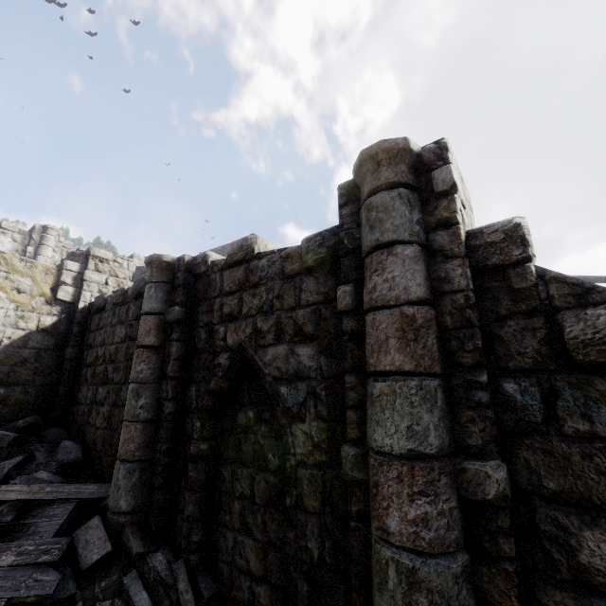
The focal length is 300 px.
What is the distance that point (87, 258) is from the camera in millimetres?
9234

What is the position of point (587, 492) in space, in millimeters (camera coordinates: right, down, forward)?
(2003, 1336, 2133)

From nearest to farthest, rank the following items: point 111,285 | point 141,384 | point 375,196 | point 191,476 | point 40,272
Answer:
point 375,196 → point 191,476 → point 141,384 → point 40,272 → point 111,285

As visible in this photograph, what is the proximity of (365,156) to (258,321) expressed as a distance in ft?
8.51

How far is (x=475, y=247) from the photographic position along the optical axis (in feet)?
9.44

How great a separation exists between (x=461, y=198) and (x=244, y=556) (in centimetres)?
514

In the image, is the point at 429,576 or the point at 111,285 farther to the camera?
the point at 111,285

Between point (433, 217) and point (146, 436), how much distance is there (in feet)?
17.4

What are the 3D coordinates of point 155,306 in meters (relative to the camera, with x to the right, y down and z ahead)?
(-2.72, 0.06, 5.59)

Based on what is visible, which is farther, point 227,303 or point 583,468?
point 227,303

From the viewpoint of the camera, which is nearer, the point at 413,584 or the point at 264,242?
the point at 413,584

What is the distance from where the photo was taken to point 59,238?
16.7 metres

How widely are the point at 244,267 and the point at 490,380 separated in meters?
3.72

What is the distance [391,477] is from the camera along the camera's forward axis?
2381 mm

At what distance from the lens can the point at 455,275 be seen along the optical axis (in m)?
2.75

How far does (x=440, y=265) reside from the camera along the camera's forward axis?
2846 mm

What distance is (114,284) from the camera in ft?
31.7

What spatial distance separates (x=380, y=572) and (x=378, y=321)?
194 centimetres

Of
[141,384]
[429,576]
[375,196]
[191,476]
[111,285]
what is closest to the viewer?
[429,576]

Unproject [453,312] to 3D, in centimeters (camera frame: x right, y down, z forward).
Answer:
(133, 9, 269)

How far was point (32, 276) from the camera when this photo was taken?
8305 millimetres

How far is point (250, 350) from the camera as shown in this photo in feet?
14.5

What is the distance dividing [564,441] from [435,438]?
0.93 meters
